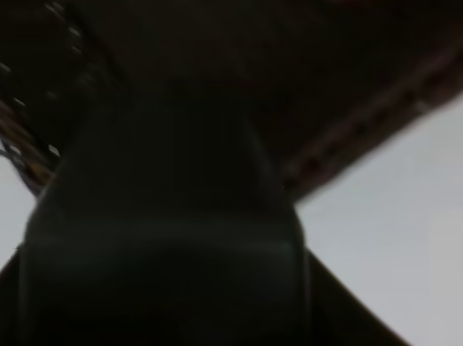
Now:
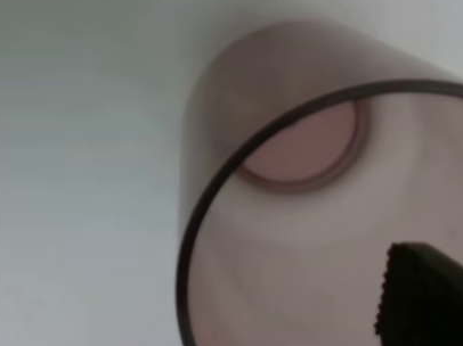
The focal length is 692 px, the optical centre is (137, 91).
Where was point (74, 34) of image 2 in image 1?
out of view
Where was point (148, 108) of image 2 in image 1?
out of view
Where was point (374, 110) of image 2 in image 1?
out of view
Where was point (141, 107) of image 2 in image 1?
out of view
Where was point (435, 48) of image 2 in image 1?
out of view
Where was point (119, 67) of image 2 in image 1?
out of view
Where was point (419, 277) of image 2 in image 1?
on the gripper
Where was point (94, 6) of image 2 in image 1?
out of view
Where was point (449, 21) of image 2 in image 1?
out of view
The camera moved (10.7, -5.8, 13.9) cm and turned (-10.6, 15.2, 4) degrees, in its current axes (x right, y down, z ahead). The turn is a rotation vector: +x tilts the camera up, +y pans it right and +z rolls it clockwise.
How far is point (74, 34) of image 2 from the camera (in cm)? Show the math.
Same point in image 1: out of view, so can't triangulate
Depth by eye: about 20.5 cm
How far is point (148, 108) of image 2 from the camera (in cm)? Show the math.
Same point in image 1: out of view, so can't triangulate
Depth by eye: about 21.0 cm
